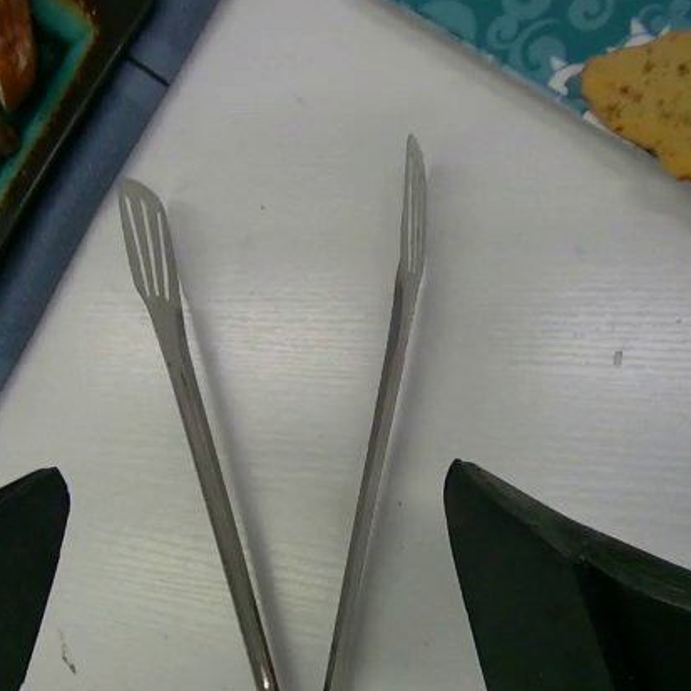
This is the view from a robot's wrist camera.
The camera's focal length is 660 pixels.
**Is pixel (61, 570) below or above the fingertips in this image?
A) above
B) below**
B)

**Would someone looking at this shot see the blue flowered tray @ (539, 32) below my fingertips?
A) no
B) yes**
A)

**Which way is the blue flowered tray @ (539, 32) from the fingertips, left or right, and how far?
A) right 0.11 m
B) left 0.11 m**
A)

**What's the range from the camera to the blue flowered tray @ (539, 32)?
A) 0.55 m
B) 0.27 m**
B)

